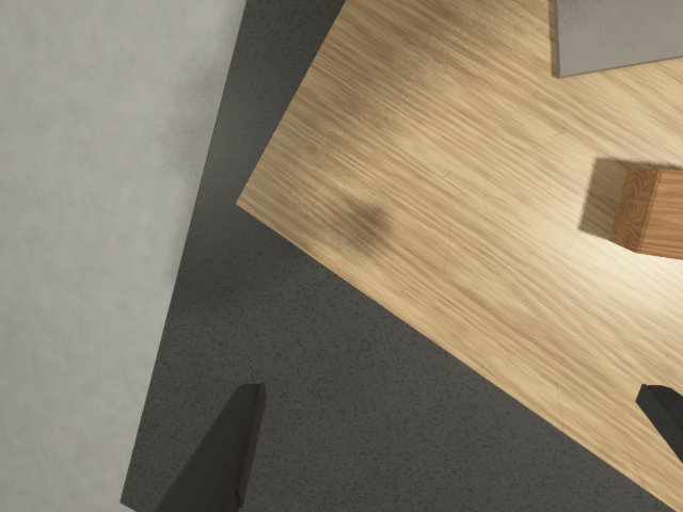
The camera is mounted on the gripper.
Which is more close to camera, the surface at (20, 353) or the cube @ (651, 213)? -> The cube @ (651, 213).
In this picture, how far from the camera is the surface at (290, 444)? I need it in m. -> 0.383 metres.
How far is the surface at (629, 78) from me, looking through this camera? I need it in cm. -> 27.2 centimetres.
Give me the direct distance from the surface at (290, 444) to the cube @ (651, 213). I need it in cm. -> 31.9 centimetres.
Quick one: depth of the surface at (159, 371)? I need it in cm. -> 40.2 centimetres.
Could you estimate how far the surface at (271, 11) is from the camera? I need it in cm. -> 31.6 centimetres.
